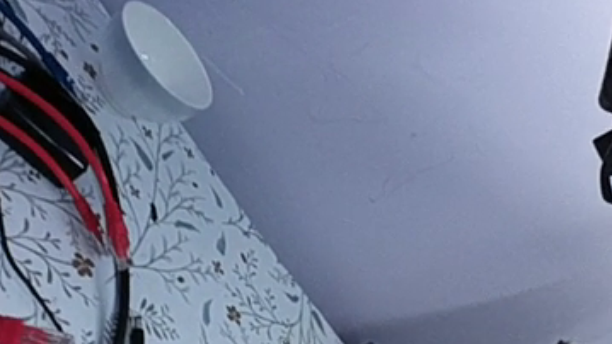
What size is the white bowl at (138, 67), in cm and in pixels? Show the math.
Actual span ≈ 10.5 cm
Edge pixels: (113, 17), (181, 119)
Span in pixels = √((181 - 113)² + (119 - 17)²) = 123 px
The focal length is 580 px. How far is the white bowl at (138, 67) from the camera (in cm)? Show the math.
Depth = focal length · actual span / span in pixels = 580 · 10.5 / 123 = 49.5 cm
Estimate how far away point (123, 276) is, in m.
0.354
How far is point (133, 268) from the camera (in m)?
0.395
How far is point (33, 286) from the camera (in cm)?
30.0
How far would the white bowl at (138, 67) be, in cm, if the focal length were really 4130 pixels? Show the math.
Depth = focal length · actual span / span in pixels = 4130 · 10.5 / 123 = 352.6 cm
